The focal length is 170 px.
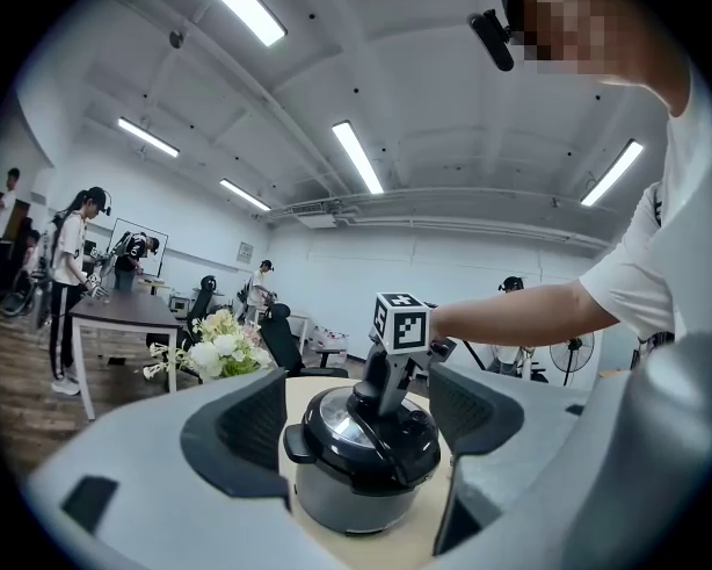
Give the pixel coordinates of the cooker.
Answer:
[356, 481]

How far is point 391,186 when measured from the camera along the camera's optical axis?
3447 millimetres

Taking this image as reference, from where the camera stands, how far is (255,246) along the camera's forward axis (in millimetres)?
5072

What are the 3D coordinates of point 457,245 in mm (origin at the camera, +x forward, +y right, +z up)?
(3149, 2020, 785)

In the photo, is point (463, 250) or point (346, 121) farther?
point (463, 250)

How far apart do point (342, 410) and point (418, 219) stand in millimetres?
3209

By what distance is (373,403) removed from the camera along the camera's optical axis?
262 mm

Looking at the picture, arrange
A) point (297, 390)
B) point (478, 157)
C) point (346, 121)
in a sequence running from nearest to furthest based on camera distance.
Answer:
point (297, 390), point (346, 121), point (478, 157)

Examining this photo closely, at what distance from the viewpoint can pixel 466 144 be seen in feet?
6.888

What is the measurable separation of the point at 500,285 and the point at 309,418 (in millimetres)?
3361

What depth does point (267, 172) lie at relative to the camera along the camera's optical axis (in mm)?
3229

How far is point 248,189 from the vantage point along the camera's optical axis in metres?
3.771

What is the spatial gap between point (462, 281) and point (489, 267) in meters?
0.619

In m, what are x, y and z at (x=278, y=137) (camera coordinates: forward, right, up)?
(2.124, -1.218, 2.300)

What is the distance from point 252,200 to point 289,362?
3539mm

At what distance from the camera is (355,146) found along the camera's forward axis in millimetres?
1707

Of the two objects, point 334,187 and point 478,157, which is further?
point 334,187

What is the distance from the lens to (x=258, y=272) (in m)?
3.303
